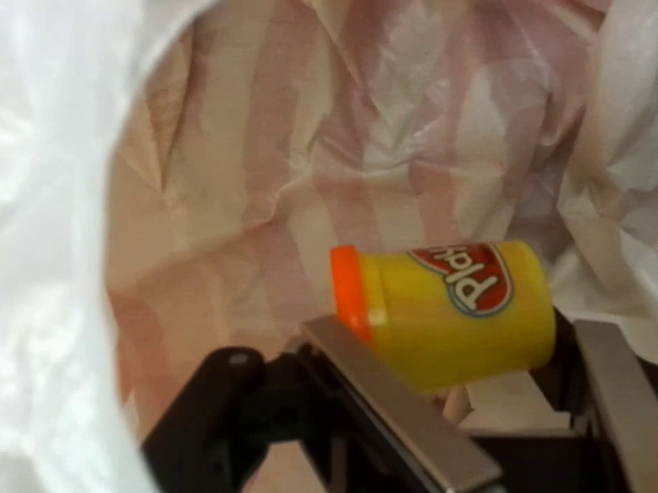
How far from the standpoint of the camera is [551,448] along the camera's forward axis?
8.3 centimetres

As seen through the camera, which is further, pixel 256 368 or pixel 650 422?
pixel 256 368

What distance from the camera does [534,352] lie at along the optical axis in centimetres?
13.1

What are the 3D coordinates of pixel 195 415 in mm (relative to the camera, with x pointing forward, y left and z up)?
(97, 25, -32)

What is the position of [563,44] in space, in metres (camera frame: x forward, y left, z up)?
(0.187, -0.088, 0.077)

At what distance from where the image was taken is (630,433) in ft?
0.26

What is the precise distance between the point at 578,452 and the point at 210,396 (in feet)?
0.22

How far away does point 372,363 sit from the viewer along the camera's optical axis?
105 mm

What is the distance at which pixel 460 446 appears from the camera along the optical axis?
0.255 feet

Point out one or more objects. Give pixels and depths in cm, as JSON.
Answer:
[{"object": "Play-Doh tub", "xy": [443, 311], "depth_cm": 12.8}]

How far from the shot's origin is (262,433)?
11.1 cm

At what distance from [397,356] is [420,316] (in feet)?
0.04

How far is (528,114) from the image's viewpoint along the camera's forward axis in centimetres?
19.4

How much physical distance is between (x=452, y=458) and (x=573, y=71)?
0.551 feet

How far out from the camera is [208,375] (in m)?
0.11

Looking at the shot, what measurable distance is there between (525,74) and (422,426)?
0.16 m
